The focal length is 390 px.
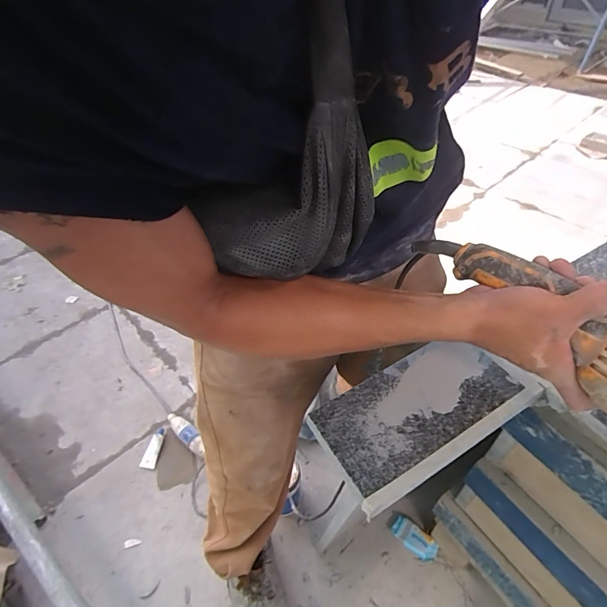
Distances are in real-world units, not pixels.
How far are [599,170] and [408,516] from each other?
7.090 feet

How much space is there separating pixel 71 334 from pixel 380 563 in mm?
1179

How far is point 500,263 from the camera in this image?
33.4cm

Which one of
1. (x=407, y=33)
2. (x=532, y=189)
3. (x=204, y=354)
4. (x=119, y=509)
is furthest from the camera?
(x=532, y=189)

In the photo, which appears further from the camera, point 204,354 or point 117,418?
point 117,418

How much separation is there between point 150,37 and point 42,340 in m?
1.44

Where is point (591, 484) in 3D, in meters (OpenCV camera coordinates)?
(0.334, 0.211, 0.454)

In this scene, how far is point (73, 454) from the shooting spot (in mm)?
1103

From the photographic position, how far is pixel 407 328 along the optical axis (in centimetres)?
32.3

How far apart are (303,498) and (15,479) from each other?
68.8cm

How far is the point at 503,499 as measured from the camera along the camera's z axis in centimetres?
60.0

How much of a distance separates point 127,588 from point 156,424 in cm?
39.4

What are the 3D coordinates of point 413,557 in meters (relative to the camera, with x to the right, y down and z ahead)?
(0.257, 0.593, 0.914)

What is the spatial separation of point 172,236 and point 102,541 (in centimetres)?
100.7

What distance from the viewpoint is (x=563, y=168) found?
212.1 cm

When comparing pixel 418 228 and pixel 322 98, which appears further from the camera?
pixel 418 228

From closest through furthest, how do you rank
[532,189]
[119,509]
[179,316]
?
[179,316] < [119,509] < [532,189]

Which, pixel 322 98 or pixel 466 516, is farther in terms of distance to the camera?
pixel 466 516

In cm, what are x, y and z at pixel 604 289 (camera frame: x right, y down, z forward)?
(22.4, -1.0, 29.1)

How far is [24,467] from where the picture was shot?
105.5 cm

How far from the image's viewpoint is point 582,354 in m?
0.30

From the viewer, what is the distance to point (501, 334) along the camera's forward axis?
304 millimetres

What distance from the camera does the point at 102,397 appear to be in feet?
3.99
